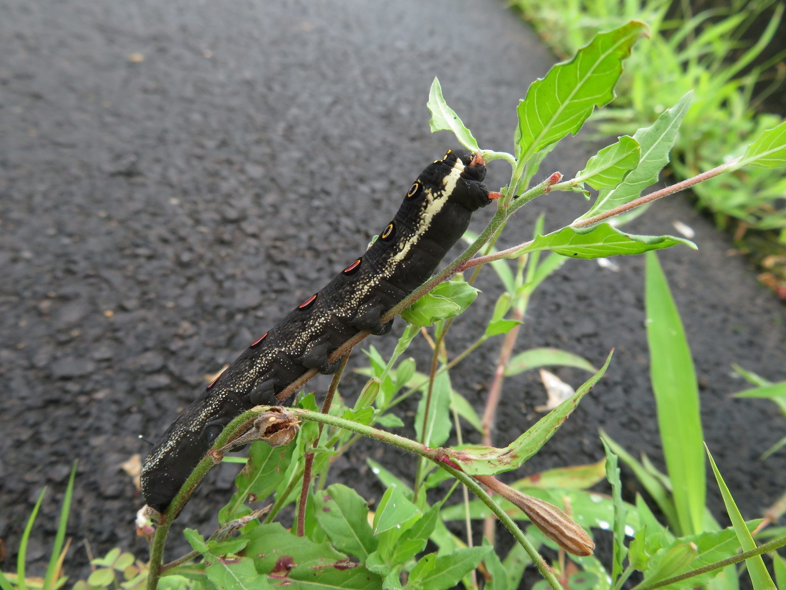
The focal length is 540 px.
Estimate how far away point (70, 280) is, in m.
0.141
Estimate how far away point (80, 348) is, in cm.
12.9
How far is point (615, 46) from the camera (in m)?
0.046
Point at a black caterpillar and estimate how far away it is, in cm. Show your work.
Position in the image: (326, 316)
Edge pixels: (144, 489), (483, 171)
Size in pixels = √((483 - 144)² + (489 - 171)²) = 465 px
Actual size ≈ 6.9 cm
Depth = focal length × actual size / size in pixels = 540 × 6.9 / 465 = 8.0 cm
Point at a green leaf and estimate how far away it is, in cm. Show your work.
Position in the image: (675, 400)
Edge pixels: (651, 253), (696, 532)
Size in pixels = √((696 - 651)² + (532 - 253)²) = 283 px
Actual size ≈ 6.1 cm
Depth = focal length × actual size / size in pixels = 540 × 6.1 / 283 = 11.6 cm
